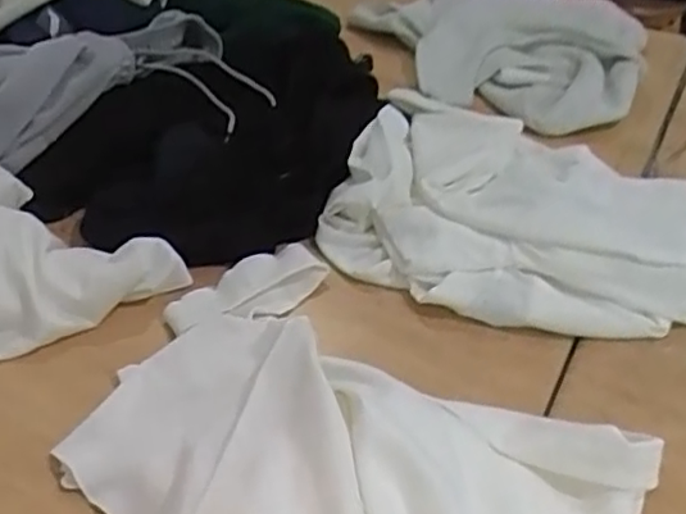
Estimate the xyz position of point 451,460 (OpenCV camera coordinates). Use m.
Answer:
(0.064, 0.120, 0.448)

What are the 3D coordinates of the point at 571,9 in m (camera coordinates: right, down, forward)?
(0.317, -0.344, 1.077)

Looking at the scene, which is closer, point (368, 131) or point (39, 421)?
point (39, 421)

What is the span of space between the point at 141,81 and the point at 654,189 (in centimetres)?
52.0

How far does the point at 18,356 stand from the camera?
1.870 ft

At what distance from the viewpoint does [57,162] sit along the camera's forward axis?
2.232 feet

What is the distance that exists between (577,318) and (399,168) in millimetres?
223

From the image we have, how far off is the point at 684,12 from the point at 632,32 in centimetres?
61.7

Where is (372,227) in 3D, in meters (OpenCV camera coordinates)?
(0.027, -0.027, 0.706)

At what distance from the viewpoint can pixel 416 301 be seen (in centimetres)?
62.8

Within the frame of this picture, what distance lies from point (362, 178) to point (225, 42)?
0.24m

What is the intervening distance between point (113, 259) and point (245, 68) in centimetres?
30.2

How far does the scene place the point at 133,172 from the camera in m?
0.71

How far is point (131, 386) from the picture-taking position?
0.53m

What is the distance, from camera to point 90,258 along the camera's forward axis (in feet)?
2.03

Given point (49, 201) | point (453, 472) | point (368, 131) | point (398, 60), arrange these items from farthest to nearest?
point (398, 60), point (368, 131), point (49, 201), point (453, 472)

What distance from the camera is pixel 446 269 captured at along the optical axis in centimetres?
63.2

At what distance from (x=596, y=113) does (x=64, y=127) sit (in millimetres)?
573

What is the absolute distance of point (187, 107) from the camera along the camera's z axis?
2.401 ft

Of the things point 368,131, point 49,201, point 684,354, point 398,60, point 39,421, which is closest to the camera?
point 39,421

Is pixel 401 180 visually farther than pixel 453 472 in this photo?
Yes

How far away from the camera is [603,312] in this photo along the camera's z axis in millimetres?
612

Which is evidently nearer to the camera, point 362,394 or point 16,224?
point 362,394
